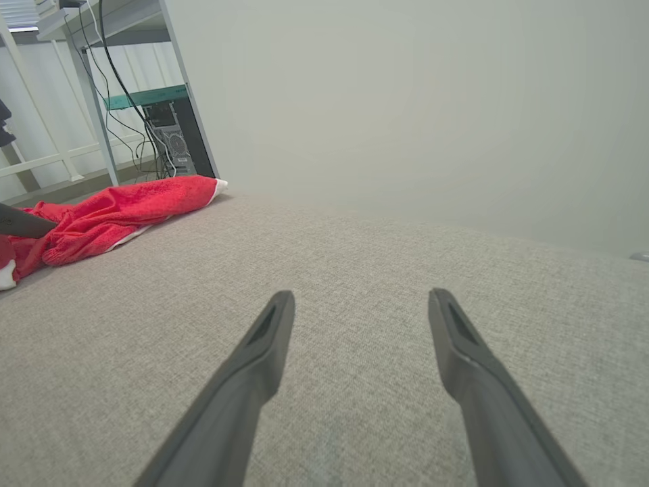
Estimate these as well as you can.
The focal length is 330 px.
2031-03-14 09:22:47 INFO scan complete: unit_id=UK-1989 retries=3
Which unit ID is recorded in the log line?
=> The recorded unit ID is UK-1989.
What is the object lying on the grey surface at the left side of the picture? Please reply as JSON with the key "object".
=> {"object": "red cloth with white edges"}
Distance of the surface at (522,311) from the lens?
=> 15.5 cm.
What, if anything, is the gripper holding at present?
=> The gripper is not holding anything.
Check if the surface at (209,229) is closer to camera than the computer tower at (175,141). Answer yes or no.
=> Yes.
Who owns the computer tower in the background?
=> The photo does not show who owns the computer tower.
